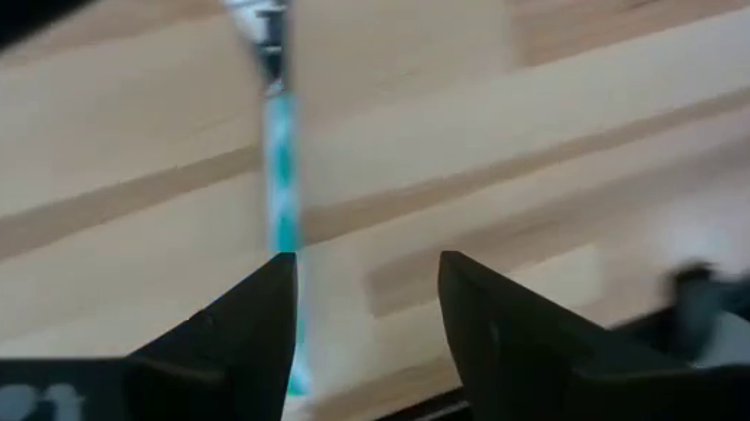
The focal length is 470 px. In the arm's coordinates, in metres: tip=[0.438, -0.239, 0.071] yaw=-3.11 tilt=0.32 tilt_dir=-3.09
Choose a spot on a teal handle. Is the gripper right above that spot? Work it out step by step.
Teal handle: pixel (281, 188)
Where the gripper would land: (300, 183)
Error right in the image ≈ -0.007 m
Error up in the image ≈ -0.001 m
Image right, in the arm's axes = (cos(yaw), sin(yaw)) = (cos(-3.11), sin(-3.11)) = (-1.000, -0.032)
Image up, in the arm's axes = (-sin(yaw), cos(yaw)) = (0.032, -1.000)
Move = error right × image right + error up × image up = -0.007 × (-1.000, -0.032) + (-0.001) × (0.032, -1.000) = (0.007, 0.001) m
Target = tip + move = (0.438, -0.239) + (0.007, 0.001) = (0.445, -0.238) m
Length of the move = √(0.007² + 0.001²) = 0.007 m
Lined up (within 0.02 m)? 0.007 < 0.02, so yes
